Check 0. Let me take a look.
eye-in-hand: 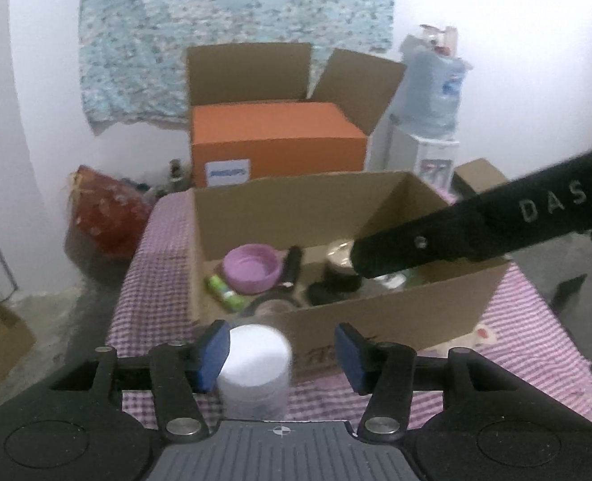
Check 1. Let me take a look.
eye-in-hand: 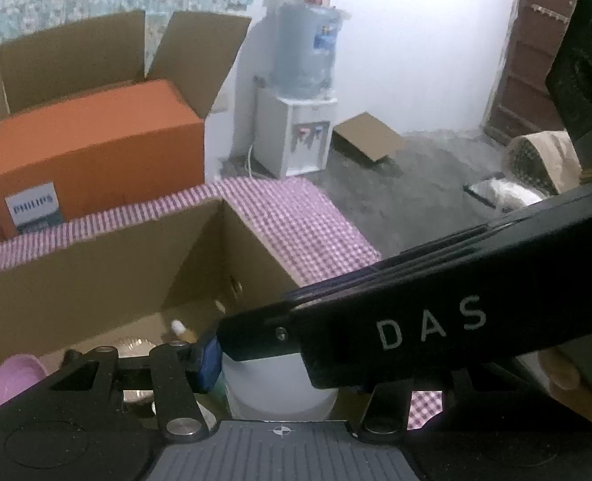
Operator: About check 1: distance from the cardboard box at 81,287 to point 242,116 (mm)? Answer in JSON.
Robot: {"value_mm": 1322}
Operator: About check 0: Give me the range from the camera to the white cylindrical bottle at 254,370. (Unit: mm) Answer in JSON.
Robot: {"value_mm": 200}
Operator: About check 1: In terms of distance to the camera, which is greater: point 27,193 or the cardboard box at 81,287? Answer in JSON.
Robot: {"value": "point 27,193"}
